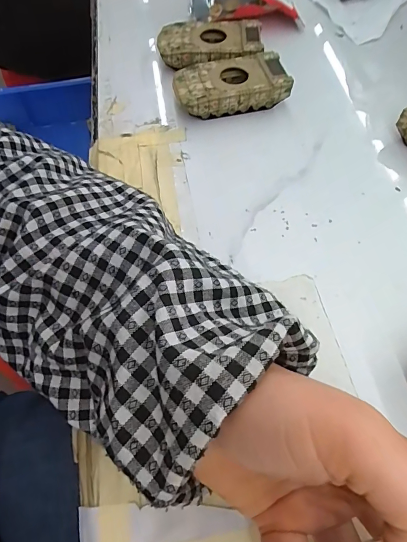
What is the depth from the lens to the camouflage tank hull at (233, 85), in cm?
32.0
